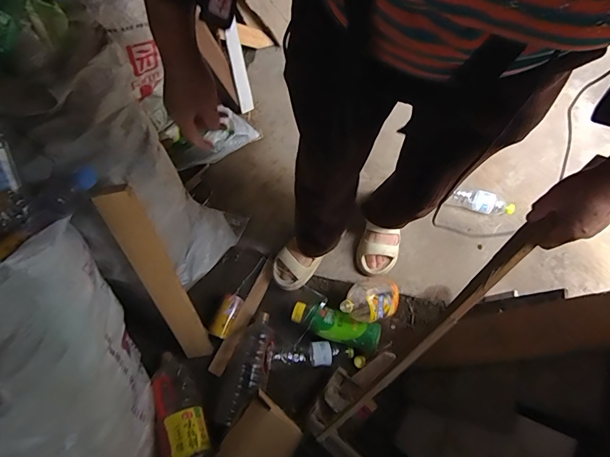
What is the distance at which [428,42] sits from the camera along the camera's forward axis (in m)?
0.343

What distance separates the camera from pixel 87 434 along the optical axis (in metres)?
0.744

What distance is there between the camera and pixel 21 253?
609 mm

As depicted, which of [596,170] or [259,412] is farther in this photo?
[259,412]

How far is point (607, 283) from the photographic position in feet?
3.549

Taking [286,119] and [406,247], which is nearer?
[406,247]

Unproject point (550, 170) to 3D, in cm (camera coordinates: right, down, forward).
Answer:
(75.4, -17.9, 114.2)

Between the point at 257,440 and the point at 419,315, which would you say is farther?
the point at 419,315

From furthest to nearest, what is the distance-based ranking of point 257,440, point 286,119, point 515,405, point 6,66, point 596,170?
1. point 286,119
2. point 257,440
3. point 515,405
4. point 6,66
5. point 596,170

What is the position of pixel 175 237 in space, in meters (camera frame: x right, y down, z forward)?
(-0.292, 0.020, 0.882)

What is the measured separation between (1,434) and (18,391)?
11.8 centimetres

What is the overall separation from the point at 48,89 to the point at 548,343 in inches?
39.01

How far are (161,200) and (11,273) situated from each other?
28.7 cm

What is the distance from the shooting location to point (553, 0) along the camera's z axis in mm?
210

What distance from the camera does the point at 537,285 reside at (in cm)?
110.1

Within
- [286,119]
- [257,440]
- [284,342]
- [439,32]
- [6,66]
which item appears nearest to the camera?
[439,32]

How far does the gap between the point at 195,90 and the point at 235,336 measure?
72.9 centimetres

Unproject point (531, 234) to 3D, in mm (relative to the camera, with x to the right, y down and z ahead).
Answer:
(295, 7, 487)

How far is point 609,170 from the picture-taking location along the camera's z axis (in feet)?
1.325

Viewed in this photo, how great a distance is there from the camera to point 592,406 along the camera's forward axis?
2.137 feet

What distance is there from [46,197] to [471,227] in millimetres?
1063

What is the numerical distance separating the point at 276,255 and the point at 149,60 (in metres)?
0.593

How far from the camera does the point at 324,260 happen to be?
44.98 inches
